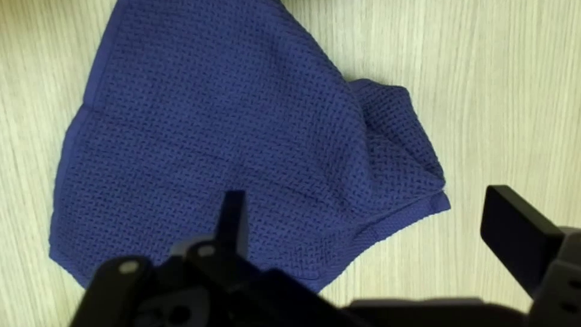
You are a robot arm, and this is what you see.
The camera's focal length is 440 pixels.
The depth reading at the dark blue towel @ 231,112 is 27.9 centimeters.
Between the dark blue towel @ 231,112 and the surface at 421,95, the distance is 15.1 centimeters.
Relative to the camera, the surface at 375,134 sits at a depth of 27.6 centimeters.
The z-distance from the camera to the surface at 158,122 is 27.4 centimeters.
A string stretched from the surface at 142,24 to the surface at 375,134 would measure 15.9 centimeters.
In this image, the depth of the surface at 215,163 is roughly 28.0 centimeters.
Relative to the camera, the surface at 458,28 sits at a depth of 32.6 centimeters.
